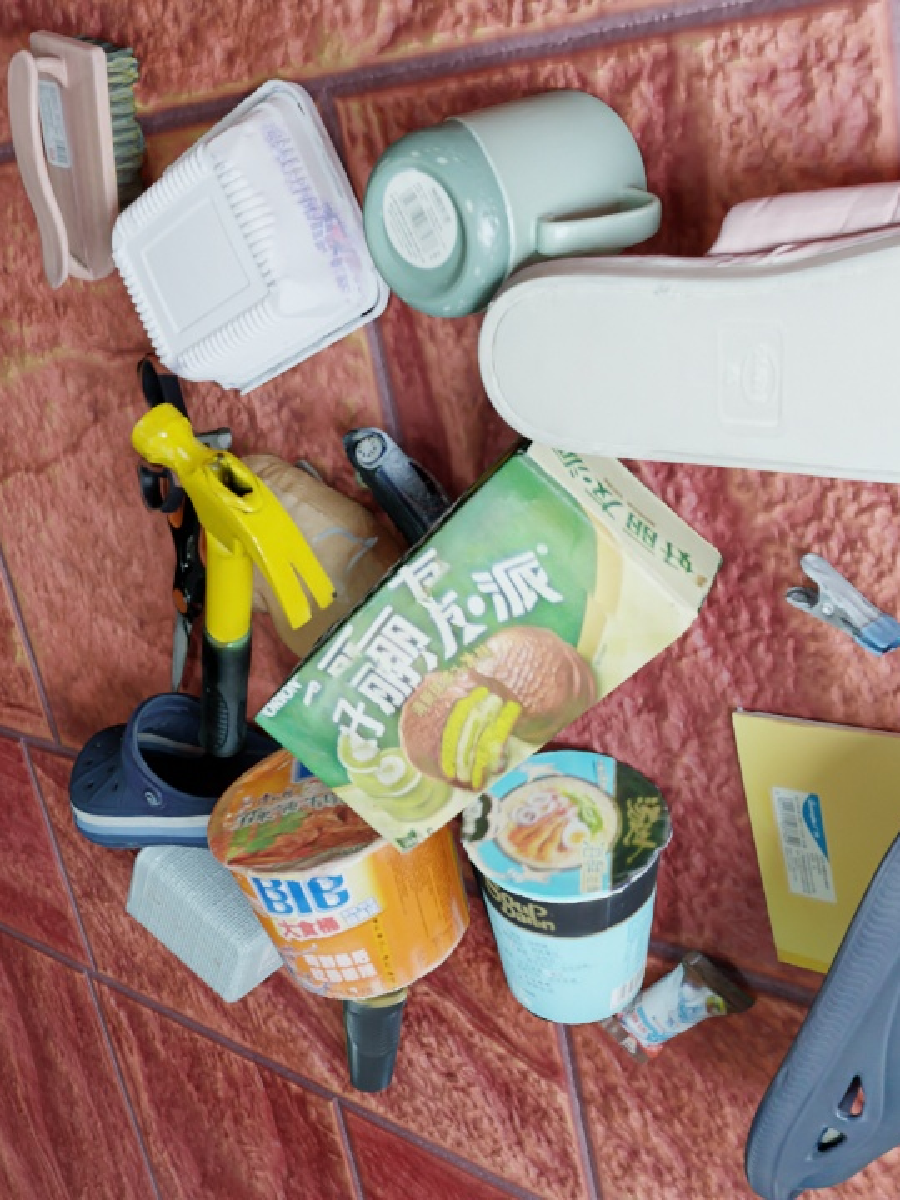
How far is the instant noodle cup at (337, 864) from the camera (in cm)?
93.6
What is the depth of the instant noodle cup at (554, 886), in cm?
83.3
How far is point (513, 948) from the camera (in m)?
0.911
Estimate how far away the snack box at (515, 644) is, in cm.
77.5
